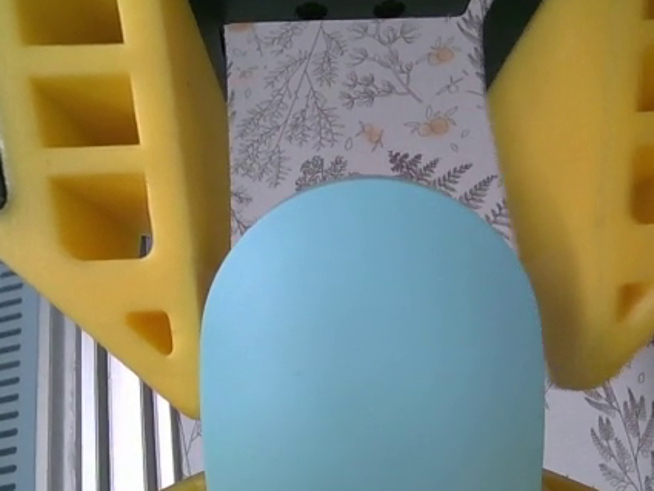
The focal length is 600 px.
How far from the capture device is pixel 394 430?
65 millimetres

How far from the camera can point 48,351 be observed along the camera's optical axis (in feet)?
1.29

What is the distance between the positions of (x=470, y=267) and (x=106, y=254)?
47mm

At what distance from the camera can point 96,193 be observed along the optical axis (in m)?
0.08

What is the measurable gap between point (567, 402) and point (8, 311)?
1.181 feet

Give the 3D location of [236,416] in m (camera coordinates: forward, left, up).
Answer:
(0.068, 0.010, -0.019)

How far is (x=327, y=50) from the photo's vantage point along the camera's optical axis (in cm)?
44.4

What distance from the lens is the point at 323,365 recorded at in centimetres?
6.6

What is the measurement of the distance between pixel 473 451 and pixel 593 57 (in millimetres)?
48

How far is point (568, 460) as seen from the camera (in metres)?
0.30

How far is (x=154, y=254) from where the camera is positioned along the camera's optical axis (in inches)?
2.82

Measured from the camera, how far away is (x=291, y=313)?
0.07 meters

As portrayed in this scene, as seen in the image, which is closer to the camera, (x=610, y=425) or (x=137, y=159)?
(x=137, y=159)

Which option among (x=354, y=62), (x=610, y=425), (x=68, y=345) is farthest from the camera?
(x=354, y=62)

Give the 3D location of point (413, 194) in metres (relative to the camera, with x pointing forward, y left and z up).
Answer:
(0.066, -0.009, 0.006)

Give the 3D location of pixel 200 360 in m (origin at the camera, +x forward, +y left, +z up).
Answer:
(0.069, 0.014, -0.013)

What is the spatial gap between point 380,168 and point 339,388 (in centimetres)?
33.8

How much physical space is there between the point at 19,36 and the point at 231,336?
0.133 ft

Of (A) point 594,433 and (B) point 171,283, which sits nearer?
(B) point 171,283

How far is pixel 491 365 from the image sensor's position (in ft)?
0.21

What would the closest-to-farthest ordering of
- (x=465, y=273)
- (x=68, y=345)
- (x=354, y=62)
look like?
(x=465, y=273) < (x=68, y=345) < (x=354, y=62)

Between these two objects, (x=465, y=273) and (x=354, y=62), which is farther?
(x=354, y=62)
